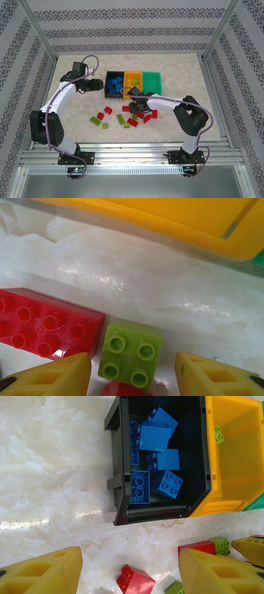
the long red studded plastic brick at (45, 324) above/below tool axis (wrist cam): Up 0.020 m
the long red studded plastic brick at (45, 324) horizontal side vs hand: Left
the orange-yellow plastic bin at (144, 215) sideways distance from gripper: Right 0.005 m
